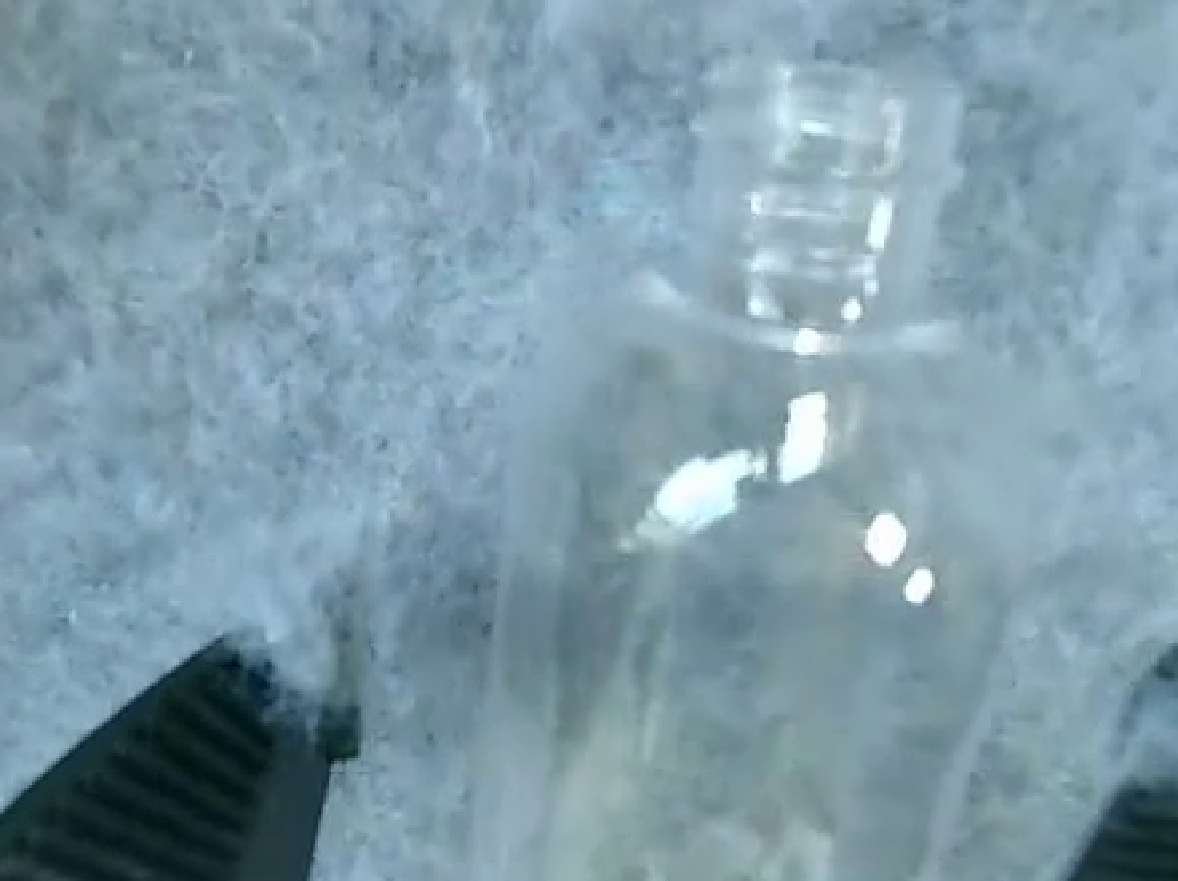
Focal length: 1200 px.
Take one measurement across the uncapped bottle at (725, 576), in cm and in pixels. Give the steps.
Real size ≈ 5.3 cm
Opposite edges: (504, 552), (1008, 607)
Size in pixels = √((1008 − 504)² + (607 − 552)²) = 507 px
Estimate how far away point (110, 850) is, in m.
0.09
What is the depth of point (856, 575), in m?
0.12
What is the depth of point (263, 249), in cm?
11.5
